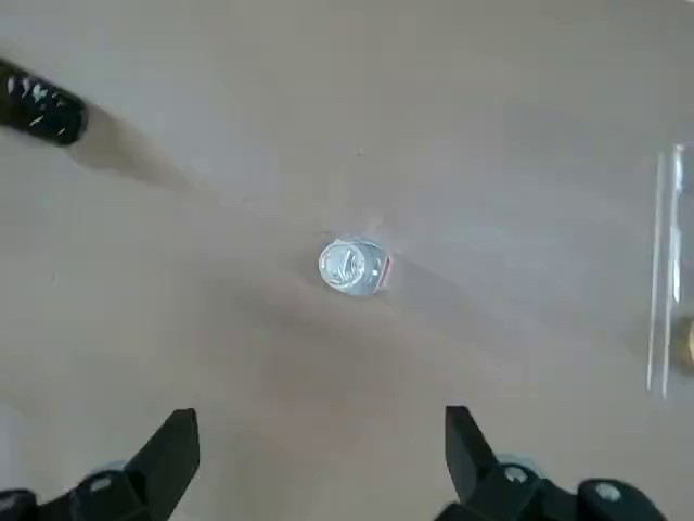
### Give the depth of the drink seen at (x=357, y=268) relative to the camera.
approx. 38.7 cm

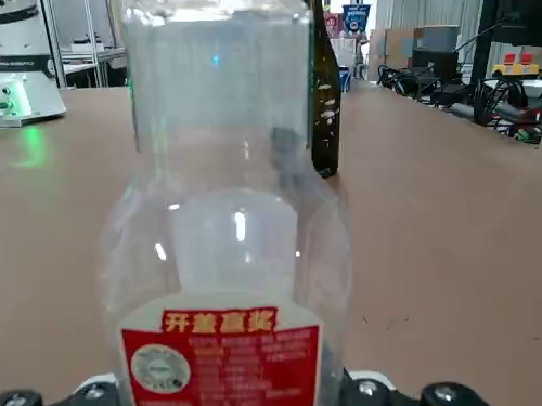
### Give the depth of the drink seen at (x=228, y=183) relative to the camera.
approx. 10.7 cm

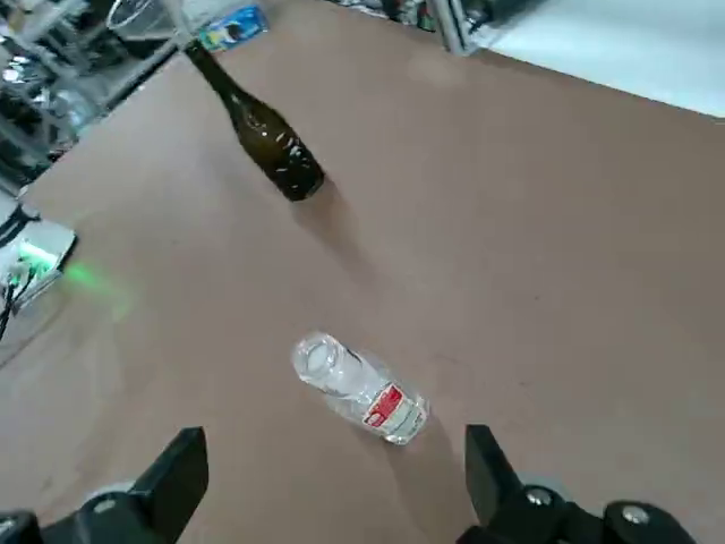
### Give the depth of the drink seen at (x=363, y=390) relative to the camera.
approx. 37.9 cm

